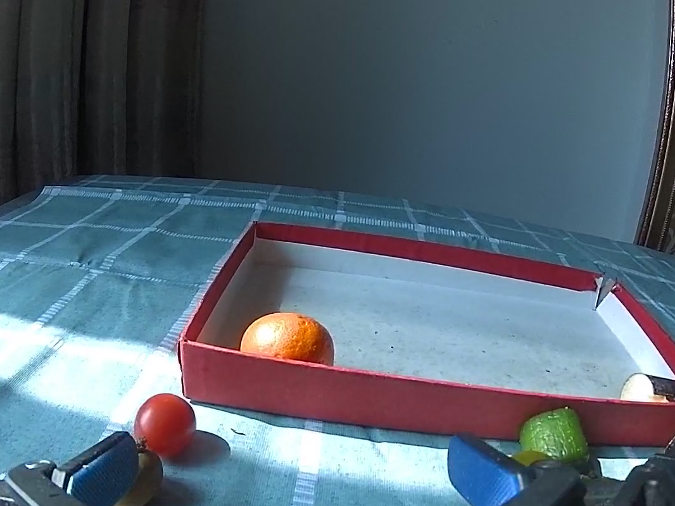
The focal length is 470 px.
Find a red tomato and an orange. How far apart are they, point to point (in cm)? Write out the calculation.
Red tomato: pixel (166, 420), depth ≈ 18.4 cm
Orange: pixel (282, 334), depth ≈ 21.1 cm
Gap in the image plane ≈ 5.8 cm
Depth gap = 21.1 - 18.4 = 2.7 cm
Total distance = √(gap in the image plane² + depth gap²) = √(5.8² + 2.7²) = 6.4 cm
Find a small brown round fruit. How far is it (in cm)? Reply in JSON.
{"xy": [152, 466], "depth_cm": 16.1}
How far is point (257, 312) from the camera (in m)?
0.303
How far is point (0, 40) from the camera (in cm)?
61.8
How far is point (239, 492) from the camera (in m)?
0.176
